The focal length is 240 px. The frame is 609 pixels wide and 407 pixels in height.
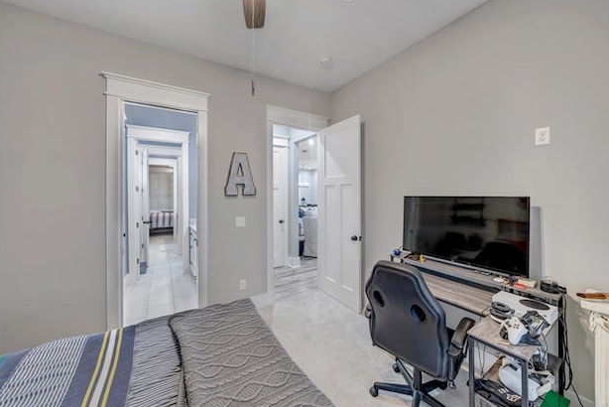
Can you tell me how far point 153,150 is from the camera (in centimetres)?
543

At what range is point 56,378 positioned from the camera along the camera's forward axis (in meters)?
1.03

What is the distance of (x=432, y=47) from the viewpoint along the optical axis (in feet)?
7.38

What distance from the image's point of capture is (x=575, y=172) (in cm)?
149

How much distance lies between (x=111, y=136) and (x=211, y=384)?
234 cm

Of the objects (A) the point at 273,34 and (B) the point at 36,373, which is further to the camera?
(A) the point at 273,34

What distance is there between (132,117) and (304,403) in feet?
15.0

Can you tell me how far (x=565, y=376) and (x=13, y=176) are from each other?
4200 millimetres

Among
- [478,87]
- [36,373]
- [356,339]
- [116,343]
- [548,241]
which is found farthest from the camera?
[356,339]

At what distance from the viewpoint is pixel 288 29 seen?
2.19 m

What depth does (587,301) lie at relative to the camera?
48.3 inches

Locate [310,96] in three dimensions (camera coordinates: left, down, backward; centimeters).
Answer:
(-9, -151, -344)

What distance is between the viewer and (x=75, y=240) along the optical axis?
2161 mm

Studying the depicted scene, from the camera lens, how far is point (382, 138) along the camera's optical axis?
280 centimetres

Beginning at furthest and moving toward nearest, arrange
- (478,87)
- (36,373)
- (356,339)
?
(356,339), (478,87), (36,373)

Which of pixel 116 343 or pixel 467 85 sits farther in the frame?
pixel 467 85

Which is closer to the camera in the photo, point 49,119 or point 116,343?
point 116,343

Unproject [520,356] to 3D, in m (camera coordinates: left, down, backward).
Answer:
(-0.95, 0.67, -1.06)

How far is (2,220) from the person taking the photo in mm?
1936

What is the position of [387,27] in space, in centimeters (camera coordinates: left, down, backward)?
(-74, -158, -216)

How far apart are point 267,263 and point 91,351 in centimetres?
200

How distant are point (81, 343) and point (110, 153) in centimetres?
168

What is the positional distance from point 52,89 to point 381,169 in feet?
10.3
